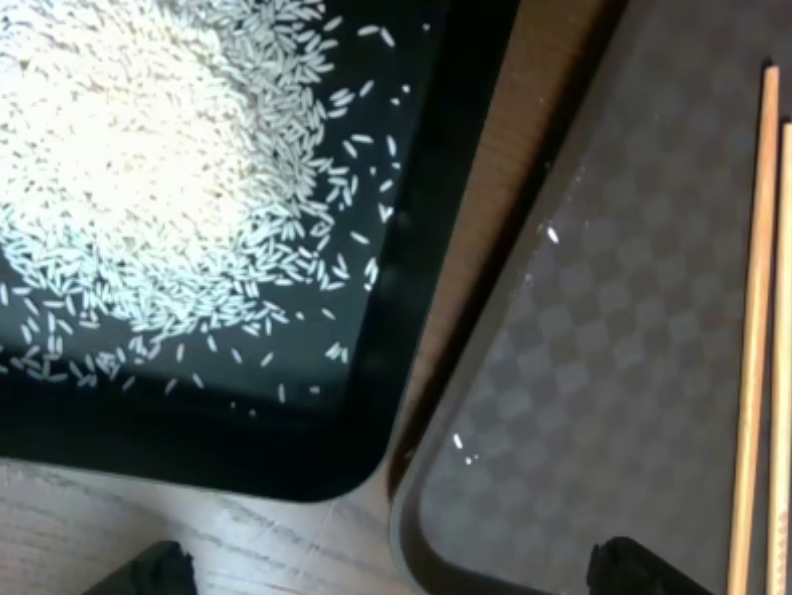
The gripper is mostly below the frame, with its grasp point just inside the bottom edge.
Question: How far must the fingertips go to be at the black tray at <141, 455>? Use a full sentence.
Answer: The Euclidean distance from the gripper fingertips to the black tray at <141, 455> is 13.5 cm.

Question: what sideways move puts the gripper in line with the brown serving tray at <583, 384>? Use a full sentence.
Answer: In the left-right direction, the brown serving tray at <583, 384> is displaced from the claw by 7.9 cm to the right.

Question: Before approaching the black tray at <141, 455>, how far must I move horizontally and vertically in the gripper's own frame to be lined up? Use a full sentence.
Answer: To center the black tray at <141, 455> on the tool axis, the gripper moves 7.7 cm to the left and 5.0 cm down.

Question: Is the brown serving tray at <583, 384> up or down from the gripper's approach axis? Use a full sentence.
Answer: In gripper coordinates, pointing straight at the brown serving tray at <583, 384> requires the gripper to move down.

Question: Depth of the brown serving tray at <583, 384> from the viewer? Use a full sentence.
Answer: Along the camera's viewing axis, the brown serving tray at <583, 384> is 25.9 cm out.

